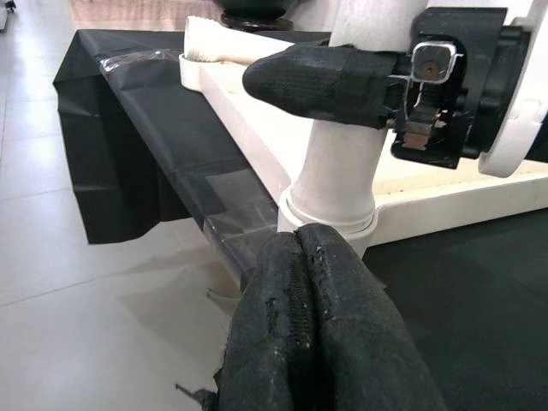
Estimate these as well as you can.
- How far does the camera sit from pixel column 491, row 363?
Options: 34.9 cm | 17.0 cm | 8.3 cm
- 17.0 cm
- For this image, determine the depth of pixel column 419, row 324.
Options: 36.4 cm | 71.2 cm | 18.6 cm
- 18.6 cm
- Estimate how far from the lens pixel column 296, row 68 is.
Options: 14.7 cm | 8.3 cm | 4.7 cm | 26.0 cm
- 14.7 cm
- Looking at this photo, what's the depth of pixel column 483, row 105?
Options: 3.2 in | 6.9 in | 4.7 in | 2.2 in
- 4.7 in
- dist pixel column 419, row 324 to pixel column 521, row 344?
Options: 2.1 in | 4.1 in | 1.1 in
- 2.1 in
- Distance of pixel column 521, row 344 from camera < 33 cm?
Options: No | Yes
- Yes
